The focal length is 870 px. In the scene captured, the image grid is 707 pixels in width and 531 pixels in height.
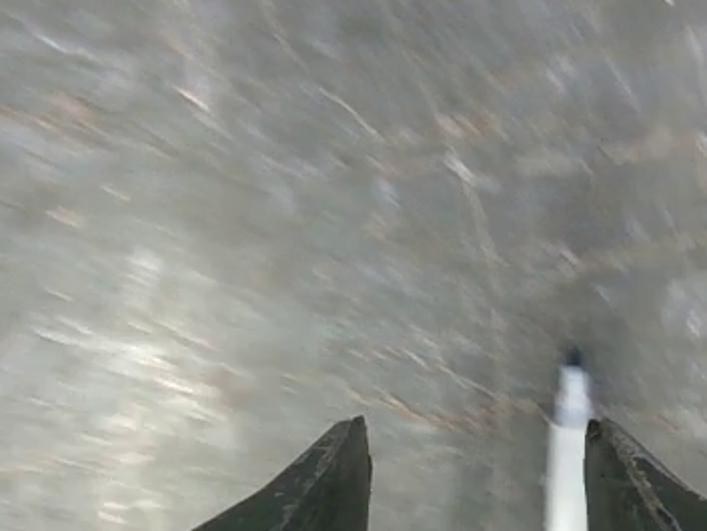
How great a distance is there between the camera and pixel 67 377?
0.201m

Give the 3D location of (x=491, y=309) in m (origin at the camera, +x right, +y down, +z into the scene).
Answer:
(0.031, 0.010, 0.187)

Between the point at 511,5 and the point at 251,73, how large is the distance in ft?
0.189

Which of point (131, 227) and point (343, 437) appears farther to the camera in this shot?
point (131, 227)

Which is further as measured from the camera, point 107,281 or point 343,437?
point 107,281

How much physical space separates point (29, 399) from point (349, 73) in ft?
0.330

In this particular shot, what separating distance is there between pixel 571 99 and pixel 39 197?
4.62 inches

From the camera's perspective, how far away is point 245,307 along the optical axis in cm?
19.5

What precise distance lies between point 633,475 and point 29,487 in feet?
0.478

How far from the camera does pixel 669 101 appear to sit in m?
0.182

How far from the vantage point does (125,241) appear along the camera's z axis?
199 millimetres

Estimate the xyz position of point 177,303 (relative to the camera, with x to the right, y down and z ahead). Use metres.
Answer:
(-0.038, 0.009, 0.197)

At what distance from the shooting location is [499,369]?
0.187 m

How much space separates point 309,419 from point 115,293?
5.1cm

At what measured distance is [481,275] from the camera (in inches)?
7.38

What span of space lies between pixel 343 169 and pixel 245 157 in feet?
0.070

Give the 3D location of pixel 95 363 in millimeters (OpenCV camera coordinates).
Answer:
(-56, 22, 200)

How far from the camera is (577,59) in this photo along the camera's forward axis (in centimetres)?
18.5

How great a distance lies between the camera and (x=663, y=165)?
0.597 ft

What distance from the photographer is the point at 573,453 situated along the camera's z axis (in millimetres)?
178
